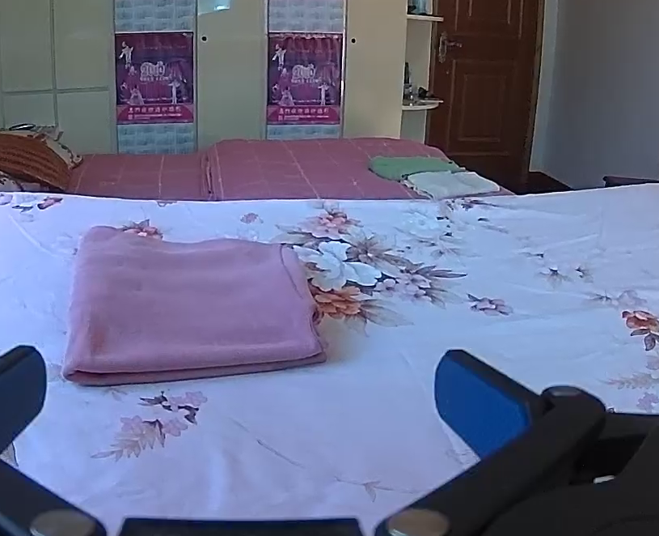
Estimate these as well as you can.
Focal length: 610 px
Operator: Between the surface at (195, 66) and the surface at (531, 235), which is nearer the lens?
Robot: surface at (531, 235)
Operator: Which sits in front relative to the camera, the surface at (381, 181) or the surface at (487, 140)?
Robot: surface at (381, 181)
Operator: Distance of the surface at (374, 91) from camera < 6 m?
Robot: yep
